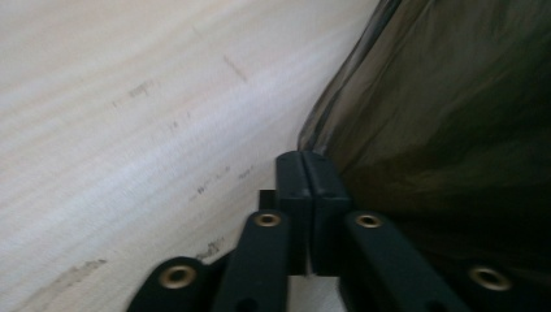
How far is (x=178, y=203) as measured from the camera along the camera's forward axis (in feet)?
0.38

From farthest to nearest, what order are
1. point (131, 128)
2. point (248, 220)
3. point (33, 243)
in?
1. point (131, 128)
2. point (33, 243)
3. point (248, 220)

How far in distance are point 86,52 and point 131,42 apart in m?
0.02

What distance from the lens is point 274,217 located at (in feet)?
0.24

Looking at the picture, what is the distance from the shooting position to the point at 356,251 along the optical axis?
65mm

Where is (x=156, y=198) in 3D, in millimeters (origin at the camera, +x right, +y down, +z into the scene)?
(-48, 18, 115)

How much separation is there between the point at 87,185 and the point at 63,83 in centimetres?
5.4

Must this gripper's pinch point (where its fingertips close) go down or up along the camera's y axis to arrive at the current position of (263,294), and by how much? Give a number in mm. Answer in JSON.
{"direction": "down", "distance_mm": 18}

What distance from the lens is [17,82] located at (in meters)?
0.13

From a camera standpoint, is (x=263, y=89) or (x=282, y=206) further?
(x=263, y=89)

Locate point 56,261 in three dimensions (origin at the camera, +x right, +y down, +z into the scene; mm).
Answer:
(-80, 39, 103)

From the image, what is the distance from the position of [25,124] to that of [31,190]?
3.2cm

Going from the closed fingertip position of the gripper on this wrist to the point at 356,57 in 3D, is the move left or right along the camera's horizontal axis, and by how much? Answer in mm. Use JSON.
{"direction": "right", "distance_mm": 35}

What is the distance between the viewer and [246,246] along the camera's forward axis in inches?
2.49

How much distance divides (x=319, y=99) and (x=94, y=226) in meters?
0.11

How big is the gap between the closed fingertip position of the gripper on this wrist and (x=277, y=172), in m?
0.02

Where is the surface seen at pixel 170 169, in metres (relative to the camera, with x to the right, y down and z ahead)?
(-0.044, 0.006, 0.121)

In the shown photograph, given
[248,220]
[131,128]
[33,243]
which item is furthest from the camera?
[131,128]

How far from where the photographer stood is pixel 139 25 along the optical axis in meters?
0.15

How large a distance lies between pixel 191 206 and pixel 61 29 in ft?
0.39

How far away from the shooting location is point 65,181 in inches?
4.49

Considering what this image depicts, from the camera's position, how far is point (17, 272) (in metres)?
0.10

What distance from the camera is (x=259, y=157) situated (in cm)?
12.7

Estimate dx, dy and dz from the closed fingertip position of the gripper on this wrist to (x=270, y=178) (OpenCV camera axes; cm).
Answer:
(-1.2, 0.3, 1.0)

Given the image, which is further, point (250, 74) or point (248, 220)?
point (250, 74)

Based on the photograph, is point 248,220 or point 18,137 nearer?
point 248,220

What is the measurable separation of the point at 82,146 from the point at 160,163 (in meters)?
0.03
